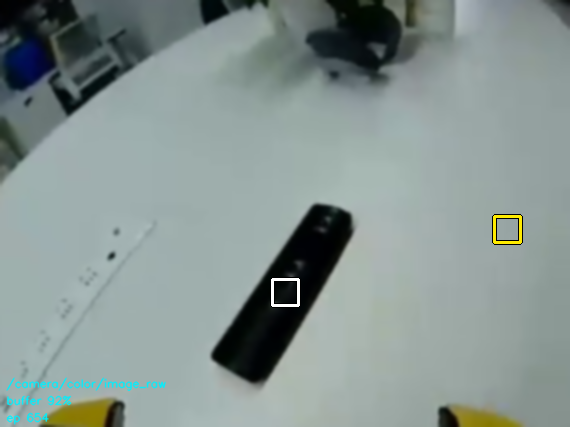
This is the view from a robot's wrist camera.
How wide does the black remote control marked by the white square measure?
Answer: 4.2 centimetres.
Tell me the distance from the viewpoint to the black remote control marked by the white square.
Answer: 23.7 centimetres.
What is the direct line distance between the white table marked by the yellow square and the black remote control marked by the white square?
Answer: 19.3 centimetres.
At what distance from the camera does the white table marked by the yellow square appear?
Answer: 23.9 centimetres.
